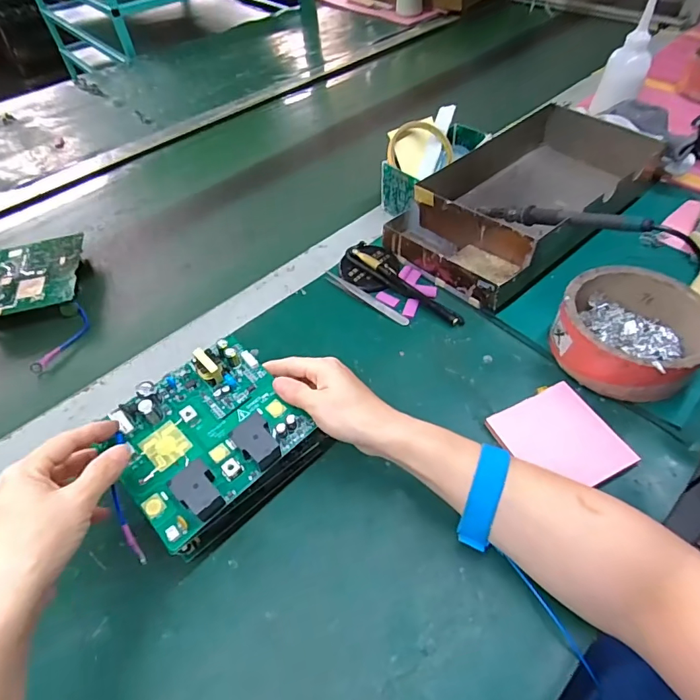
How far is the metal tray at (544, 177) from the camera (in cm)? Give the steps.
Opposite edges: (439, 284), (629, 129)
Actual span across the view ≈ 29.6 cm
Span in the image = sqrt((629 - 439)^2 + (284 - 129)^2) = 245 px
Focal length ≈ 450 px
Depth = focal length * actual span / span in the image = 450 * 29.6 / 245 = 54.4 cm
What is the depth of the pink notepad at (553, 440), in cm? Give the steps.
Opposite edges: (485, 420), (639, 461)
Actual span across the view ≈ 13.3 cm
Span in the image = sqrt((639 - 485)^2 + (461 - 420)^2) = 159 px
Depth = focal length * actual span / span in the image = 450 * 13.3 / 159 = 37.6 cm
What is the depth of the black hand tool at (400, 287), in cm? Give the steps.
Opposite edges: (350, 248), (461, 325)
Actual span across the view ≈ 14.8 cm
Span in the image = sqrt((461 - 350)^2 + (325 - 248)^2) = 135 px
Depth = focal length * actual span / span in the image = 450 * 14.8 / 135 = 49.3 cm
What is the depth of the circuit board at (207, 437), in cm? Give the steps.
Opposite edges: (130, 497), (271, 378)
Actual span across the view ≈ 14.3 cm
Span in the image = sqrt((271 - 130)^2 + (497 - 378)^2) = 185 px
Depth = focal length * actual span / span in the image = 450 * 14.3 / 185 = 34.8 cm
